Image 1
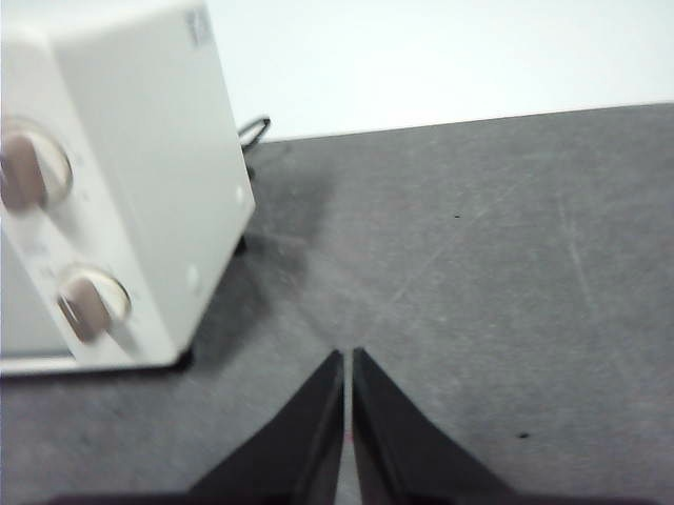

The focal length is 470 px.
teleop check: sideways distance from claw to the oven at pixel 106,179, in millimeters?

Left 111 mm.

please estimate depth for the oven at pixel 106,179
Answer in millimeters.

220 mm.

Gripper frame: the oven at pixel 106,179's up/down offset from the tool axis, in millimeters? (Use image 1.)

Up 24 mm.

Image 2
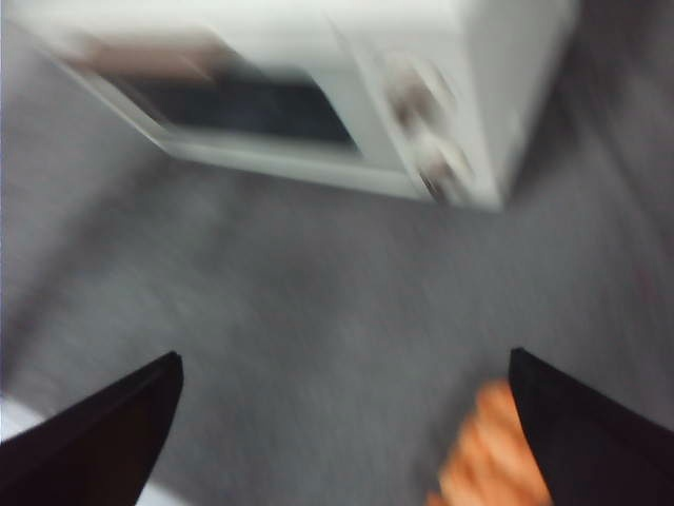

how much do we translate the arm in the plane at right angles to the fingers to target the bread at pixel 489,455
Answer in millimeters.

Right 77 mm / down 125 mm.

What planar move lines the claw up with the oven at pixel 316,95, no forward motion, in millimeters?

Left 19 mm / up 56 mm.

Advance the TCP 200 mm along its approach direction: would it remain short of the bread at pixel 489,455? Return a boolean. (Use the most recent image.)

False

